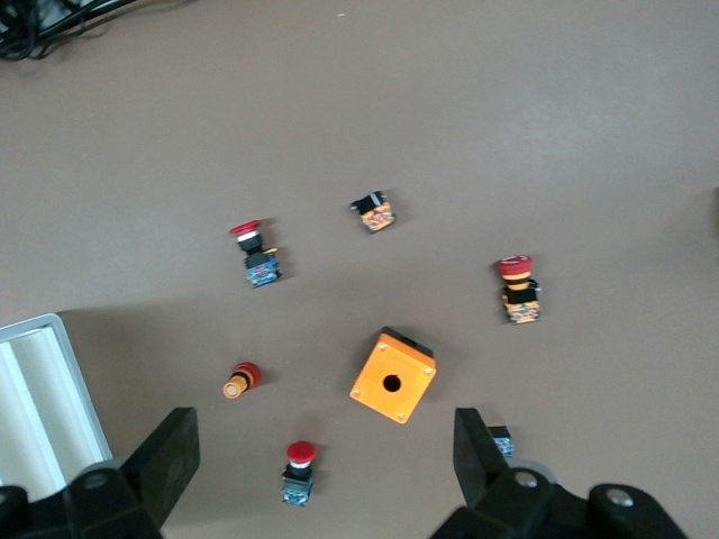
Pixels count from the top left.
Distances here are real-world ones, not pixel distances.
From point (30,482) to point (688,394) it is 814 mm.
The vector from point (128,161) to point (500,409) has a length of 573 mm.
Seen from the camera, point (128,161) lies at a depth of 558 mm.
